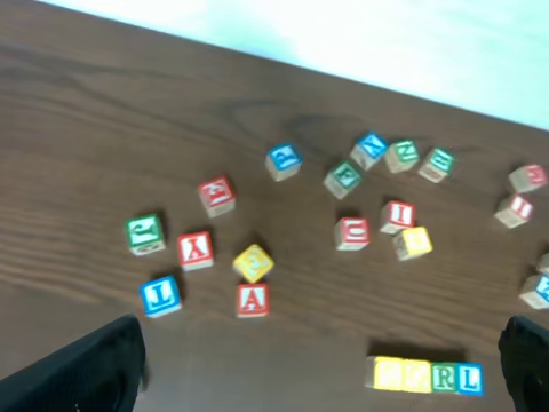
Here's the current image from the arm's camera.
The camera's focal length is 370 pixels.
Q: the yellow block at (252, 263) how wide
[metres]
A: I'd estimate 0.031 metres.
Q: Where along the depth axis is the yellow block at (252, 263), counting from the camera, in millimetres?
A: Roughly 383 millimetres from the viewpoint.
